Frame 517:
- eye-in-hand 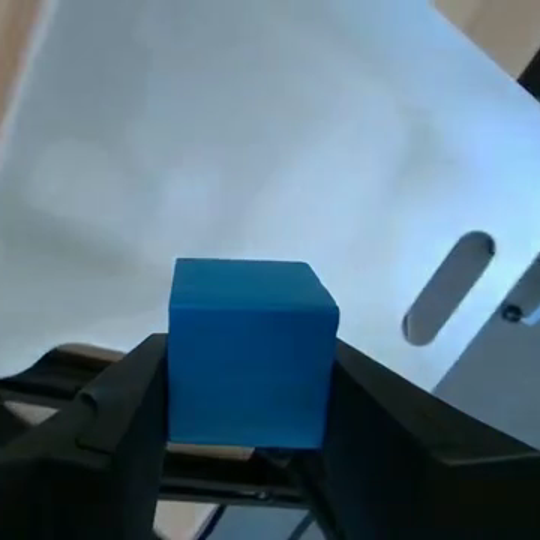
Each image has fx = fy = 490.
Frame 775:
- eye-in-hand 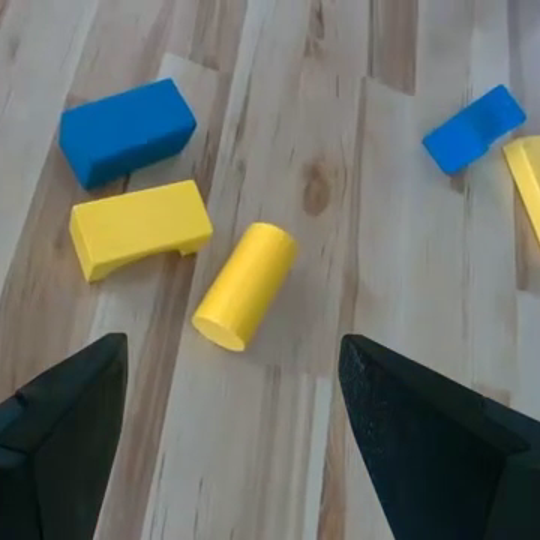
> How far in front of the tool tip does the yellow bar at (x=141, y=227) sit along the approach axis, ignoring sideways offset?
Approximately 11.8 cm.
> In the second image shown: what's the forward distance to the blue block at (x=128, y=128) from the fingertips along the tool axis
Approximately 14.3 cm.
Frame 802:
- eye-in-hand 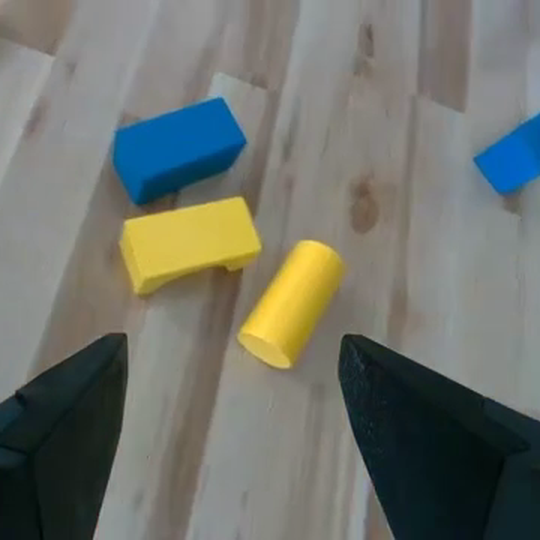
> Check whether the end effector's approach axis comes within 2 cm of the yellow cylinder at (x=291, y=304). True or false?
False.
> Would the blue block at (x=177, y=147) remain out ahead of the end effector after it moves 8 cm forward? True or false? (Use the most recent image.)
True.
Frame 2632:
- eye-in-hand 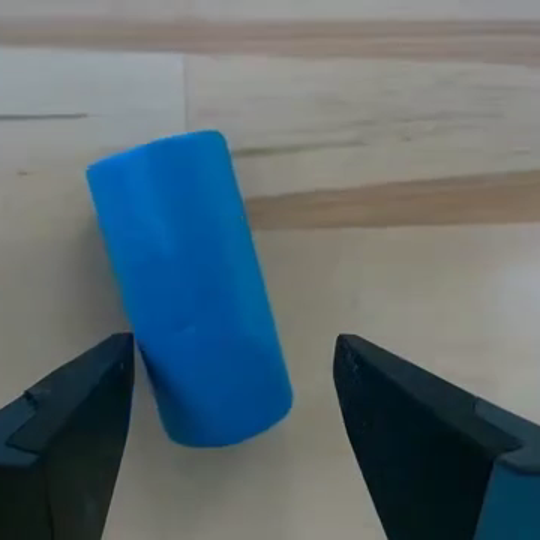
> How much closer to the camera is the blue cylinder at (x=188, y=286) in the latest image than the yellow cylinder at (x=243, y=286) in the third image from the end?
13.3 cm.
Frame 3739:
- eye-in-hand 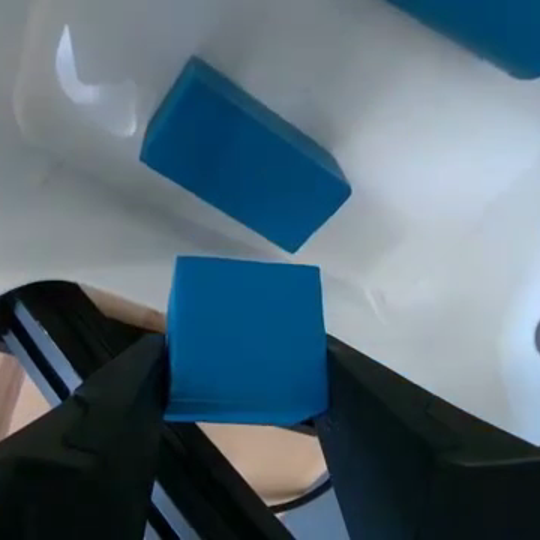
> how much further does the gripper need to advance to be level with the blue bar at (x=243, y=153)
Approximately 5.4 cm.
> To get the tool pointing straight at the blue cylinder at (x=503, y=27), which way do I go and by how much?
Right: 7.0 cm, up: 7.3 cm.
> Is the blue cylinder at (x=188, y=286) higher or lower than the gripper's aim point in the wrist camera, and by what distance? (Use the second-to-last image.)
Up: 2.0 cm.
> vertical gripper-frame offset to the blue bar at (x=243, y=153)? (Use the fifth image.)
Up: 3.9 cm.
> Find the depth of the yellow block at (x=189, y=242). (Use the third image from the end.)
Approximately 22.3 cm.
